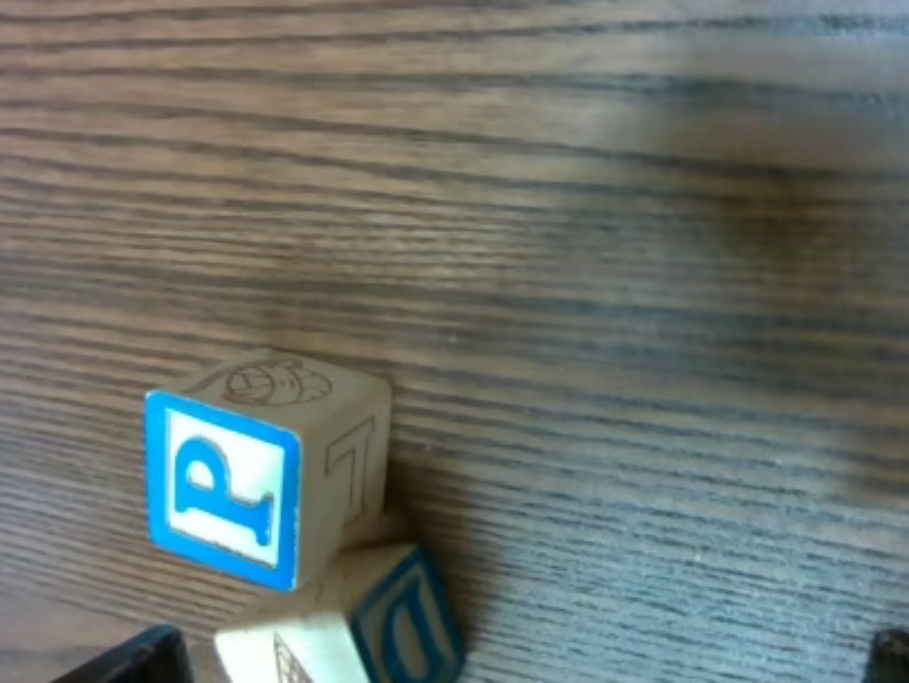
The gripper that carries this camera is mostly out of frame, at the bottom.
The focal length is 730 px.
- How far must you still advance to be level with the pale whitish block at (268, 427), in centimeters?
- Close to 2.8 centimeters.
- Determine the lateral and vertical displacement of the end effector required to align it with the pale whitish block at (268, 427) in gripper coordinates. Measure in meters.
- It's 0.039 meters left and 0.021 meters up.
